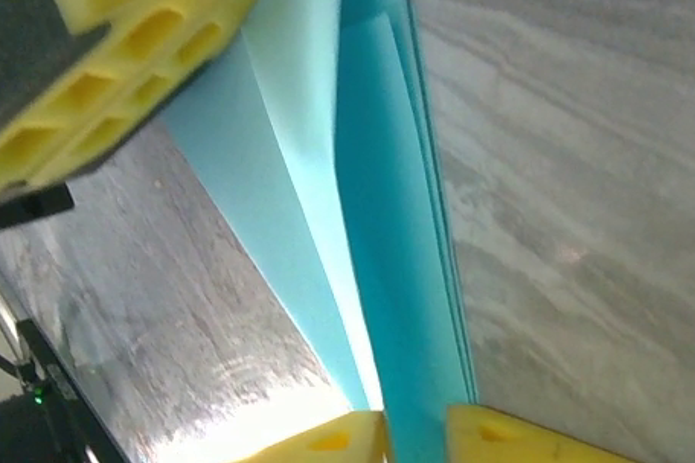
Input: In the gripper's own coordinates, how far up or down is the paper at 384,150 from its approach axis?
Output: up: 4.1cm
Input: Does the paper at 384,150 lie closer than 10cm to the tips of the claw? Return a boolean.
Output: true
